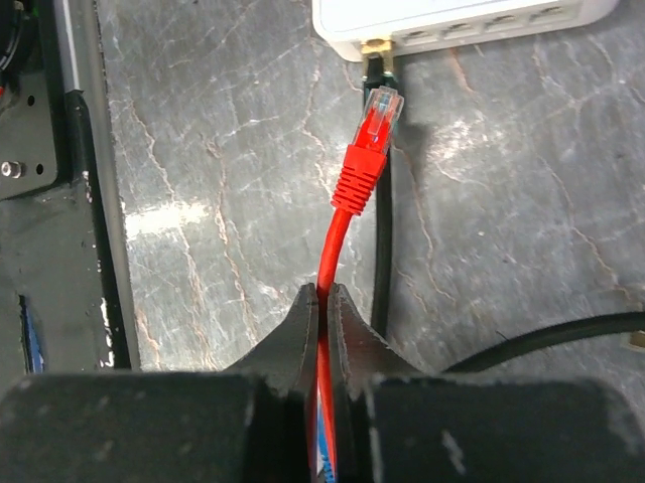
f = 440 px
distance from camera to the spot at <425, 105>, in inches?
The spot at <425, 105> sits about 6.7 in away.
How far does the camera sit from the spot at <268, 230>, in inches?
Looks like 7.9 in.
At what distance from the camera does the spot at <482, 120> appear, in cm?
16.2 cm or so.
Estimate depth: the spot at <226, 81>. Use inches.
I'd estimate 8.2 in.
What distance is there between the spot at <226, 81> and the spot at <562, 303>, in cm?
Close to 17.4 cm.
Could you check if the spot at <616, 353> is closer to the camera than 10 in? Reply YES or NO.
YES
